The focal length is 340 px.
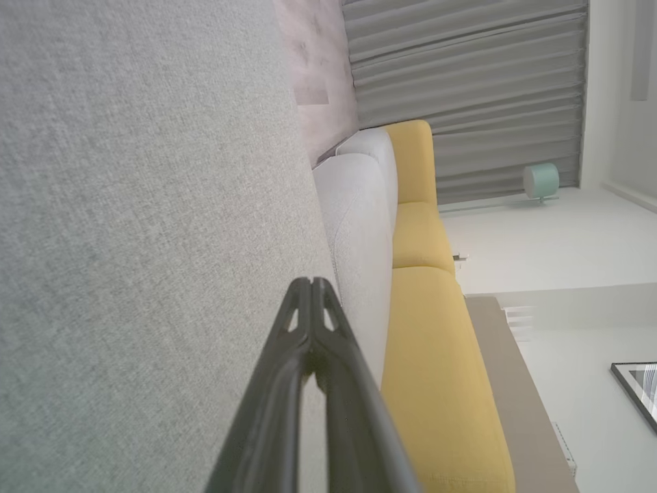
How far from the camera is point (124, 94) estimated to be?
0.147 metres

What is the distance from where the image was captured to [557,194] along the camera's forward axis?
3.325 m

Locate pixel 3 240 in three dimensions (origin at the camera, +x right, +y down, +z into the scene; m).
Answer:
(-0.104, -0.002, 0.097)

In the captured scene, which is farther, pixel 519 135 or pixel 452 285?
pixel 519 135

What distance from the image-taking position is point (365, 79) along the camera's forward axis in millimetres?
3426

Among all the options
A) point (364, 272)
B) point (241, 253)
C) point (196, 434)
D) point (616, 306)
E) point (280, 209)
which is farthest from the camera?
point (616, 306)

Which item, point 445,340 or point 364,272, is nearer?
point 364,272

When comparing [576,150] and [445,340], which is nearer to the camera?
[445,340]

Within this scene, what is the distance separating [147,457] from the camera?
0.137 meters

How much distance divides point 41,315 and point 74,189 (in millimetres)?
48

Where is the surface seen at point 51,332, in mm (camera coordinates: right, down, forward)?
(-97, 30, 108)

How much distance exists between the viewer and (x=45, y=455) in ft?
0.333

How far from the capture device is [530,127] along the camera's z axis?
330.7 centimetres

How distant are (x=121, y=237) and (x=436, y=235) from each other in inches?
82.84

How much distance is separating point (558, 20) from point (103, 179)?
4.016m

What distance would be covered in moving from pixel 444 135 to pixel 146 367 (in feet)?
12.321

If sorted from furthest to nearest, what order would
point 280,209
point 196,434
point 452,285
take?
point 452,285
point 280,209
point 196,434

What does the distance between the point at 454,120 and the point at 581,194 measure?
4.492 feet

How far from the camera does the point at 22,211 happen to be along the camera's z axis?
0.103 meters

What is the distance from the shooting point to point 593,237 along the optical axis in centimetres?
237.6

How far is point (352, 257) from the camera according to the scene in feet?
2.372

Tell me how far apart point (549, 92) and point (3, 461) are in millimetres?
4034

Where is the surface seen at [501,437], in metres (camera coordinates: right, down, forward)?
(0.458, 0.505, 0.869)
